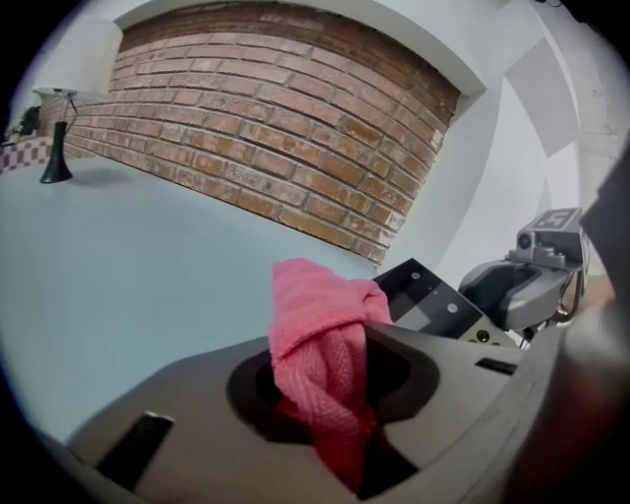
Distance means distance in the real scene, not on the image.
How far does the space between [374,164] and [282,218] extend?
29.9cm

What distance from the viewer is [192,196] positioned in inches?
13.08

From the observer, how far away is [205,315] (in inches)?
4.76

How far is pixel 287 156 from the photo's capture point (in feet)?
1.171

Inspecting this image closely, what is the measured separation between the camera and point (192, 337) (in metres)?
0.098

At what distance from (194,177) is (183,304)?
42.7 centimetres

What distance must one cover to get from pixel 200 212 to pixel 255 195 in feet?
0.509

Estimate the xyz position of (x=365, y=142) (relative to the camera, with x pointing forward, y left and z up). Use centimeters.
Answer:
(34.6, -13.3, 29.5)

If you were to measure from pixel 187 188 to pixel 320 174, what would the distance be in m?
0.401

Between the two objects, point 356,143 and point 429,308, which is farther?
point 356,143

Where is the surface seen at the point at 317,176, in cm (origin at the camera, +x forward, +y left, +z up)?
(38.0, -0.6, 20.1)

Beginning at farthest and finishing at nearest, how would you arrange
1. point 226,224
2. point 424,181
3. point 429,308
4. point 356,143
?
1. point 424,181
2. point 356,143
3. point 226,224
4. point 429,308

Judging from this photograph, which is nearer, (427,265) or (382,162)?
(427,265)

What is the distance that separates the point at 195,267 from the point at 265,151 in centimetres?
33.8

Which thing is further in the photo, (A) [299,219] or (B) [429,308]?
(A) [299,219]

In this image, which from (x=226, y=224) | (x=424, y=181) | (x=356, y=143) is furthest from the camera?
(x=424, y=181)

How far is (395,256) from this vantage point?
437 millimetres

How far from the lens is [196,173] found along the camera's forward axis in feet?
1.158

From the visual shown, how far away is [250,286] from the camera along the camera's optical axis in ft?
0.605

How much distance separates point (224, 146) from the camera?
0.333m

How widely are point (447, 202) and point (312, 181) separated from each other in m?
0.354

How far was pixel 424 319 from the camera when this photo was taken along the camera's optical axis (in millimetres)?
102

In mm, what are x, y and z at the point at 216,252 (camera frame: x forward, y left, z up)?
(207, 147, -1)
